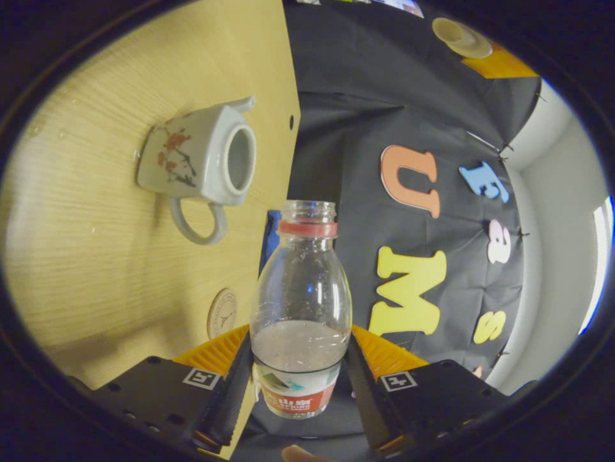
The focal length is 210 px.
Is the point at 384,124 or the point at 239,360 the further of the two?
the point at 384,124

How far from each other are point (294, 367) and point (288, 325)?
0.032 meters

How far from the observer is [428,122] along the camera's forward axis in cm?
86.3

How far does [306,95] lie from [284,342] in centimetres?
113.3

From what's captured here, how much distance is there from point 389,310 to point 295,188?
23.39 inches

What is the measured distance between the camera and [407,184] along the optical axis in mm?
767

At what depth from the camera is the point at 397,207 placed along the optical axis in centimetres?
73.5

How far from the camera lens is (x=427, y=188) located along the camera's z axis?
30.51 inches

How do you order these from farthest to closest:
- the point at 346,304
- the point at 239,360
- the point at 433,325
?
the point at 433,325 → the point at 346,304 → the point at 239,360

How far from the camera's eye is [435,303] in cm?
64.1

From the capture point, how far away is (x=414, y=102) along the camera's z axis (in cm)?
77.2

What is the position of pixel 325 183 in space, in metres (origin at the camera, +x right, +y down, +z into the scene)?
(0.067, -0.198, 0.732)

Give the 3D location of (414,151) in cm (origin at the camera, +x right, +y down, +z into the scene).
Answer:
(50.7, -42.8, 81.3)

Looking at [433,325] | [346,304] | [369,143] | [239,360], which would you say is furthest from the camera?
[369,143]

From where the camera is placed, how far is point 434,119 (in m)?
0.871

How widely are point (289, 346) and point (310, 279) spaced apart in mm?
43

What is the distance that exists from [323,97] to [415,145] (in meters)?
0.534

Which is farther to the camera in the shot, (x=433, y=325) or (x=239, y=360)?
(x=433, y=325)

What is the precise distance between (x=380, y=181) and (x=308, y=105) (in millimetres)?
553

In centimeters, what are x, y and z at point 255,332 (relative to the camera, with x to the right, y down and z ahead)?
(-2.9, 6.6, 10.2)

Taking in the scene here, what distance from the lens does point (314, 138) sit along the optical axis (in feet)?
2.554

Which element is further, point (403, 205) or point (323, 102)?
point (323, 102)

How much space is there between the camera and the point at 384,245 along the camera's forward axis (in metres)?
0.690
